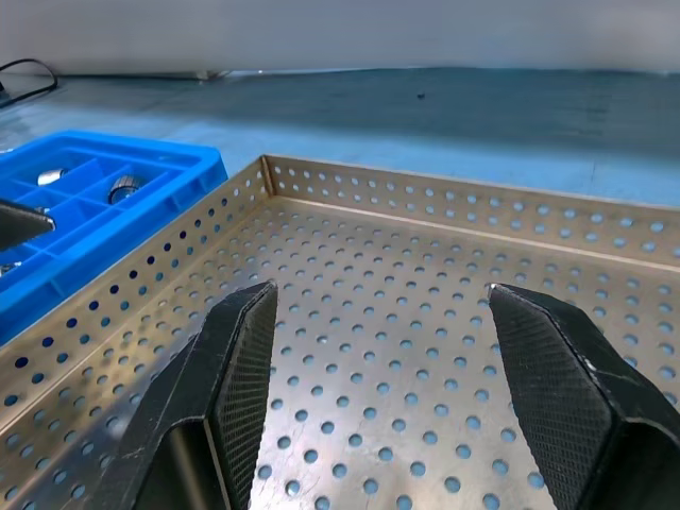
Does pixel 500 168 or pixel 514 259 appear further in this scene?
pixel 500 168

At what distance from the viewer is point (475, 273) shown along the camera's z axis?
25.6cm

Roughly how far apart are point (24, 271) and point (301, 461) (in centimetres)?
21.2

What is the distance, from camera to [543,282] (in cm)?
24.1

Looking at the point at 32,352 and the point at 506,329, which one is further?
the point at 32,352

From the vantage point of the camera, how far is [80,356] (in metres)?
0.245

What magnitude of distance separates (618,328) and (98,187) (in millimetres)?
393

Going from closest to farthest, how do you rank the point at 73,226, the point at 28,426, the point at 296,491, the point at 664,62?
the point at 296,491 → the point at 28,426 → the point at 73,226 → the point at 664,62

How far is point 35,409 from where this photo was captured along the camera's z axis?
8.78 inches

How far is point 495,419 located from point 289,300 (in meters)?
0.135

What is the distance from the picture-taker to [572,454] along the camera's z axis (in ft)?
0.222

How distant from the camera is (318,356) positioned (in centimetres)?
22.6

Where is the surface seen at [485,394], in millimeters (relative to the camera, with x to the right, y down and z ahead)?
(71, 64, 196)

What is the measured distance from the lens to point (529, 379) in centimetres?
8.3

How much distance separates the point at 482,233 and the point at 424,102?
25.0 centimetres

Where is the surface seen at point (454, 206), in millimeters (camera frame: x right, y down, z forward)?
(83, -35, 288)

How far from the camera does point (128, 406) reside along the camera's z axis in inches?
8.55

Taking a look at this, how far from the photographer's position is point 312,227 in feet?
1.053

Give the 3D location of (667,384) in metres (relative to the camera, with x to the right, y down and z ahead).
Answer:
(0.149, 0.056, 0.184)

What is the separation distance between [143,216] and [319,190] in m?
0.134

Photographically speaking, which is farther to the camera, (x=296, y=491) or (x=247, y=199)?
(x=247, y=199)

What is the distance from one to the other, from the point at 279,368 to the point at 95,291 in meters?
0.120

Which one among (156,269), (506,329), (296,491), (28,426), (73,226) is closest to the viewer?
(506,329)
